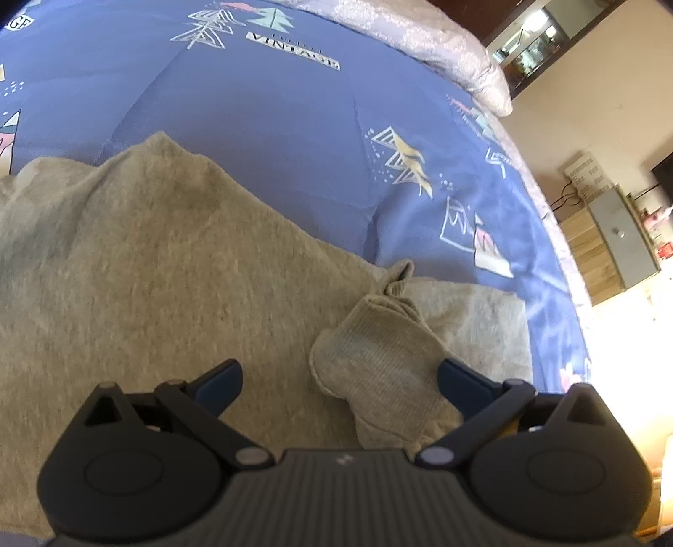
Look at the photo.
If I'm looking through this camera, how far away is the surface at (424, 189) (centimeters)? 35.3
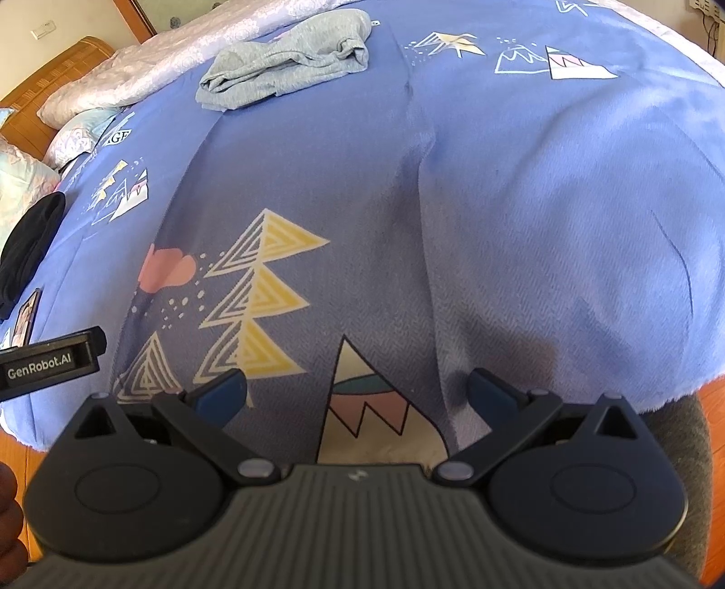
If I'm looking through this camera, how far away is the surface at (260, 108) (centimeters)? 37.0
